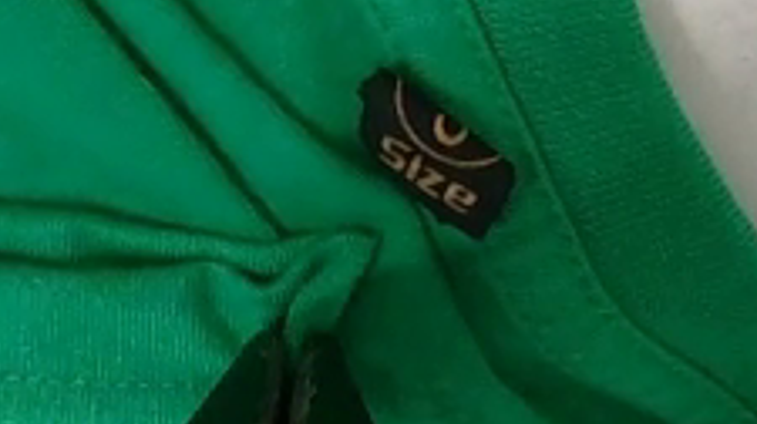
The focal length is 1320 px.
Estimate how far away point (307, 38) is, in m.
0.130
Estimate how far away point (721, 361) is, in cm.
13.8
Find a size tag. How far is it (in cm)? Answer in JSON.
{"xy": [442, 163], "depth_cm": 13.0}
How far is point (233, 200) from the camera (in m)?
0.142
